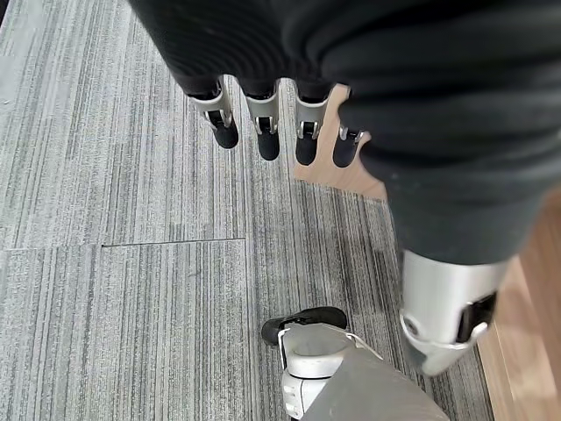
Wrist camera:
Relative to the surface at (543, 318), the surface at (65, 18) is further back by 7 inches.
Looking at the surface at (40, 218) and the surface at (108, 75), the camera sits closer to the surface at (40, 218).
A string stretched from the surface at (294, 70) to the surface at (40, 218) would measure 29 inches.
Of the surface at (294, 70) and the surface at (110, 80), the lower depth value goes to the surface at (294, 70).
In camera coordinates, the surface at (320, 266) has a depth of 25 inches.
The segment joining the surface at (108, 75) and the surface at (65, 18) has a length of 10 inches.
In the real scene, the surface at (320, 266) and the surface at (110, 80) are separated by 28 inches, point to point.
